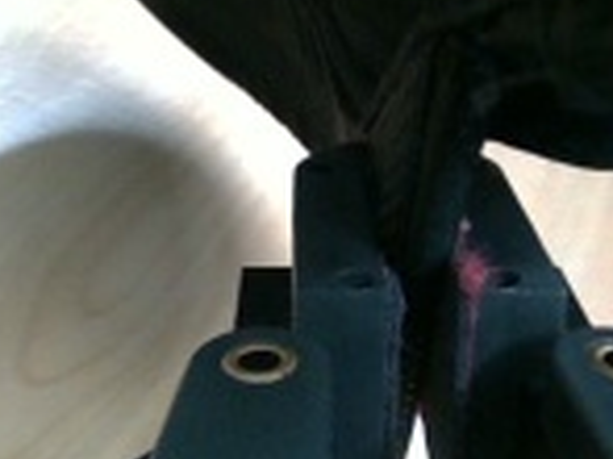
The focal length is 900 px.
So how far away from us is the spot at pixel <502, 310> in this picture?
3 in
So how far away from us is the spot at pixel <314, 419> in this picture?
3 in
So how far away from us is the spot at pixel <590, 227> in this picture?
11 in
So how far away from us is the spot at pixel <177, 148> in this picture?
10 in
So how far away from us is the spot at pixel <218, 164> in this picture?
10 in
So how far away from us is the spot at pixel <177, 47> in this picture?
11 in
